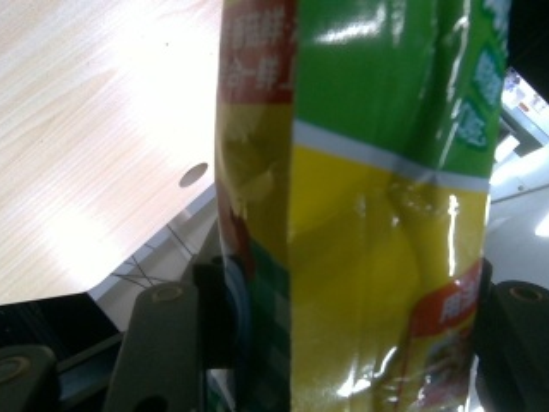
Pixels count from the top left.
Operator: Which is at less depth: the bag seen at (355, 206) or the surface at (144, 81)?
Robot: The bag seen at (355, 206)
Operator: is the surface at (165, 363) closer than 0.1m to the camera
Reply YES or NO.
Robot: YES
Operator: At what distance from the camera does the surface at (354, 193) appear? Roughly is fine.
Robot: 0.06m
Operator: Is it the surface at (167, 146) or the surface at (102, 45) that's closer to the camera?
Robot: The surface at (102, 45)
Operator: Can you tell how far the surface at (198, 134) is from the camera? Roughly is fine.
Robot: 0.48m
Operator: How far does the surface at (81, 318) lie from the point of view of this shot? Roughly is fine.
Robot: 1.55m
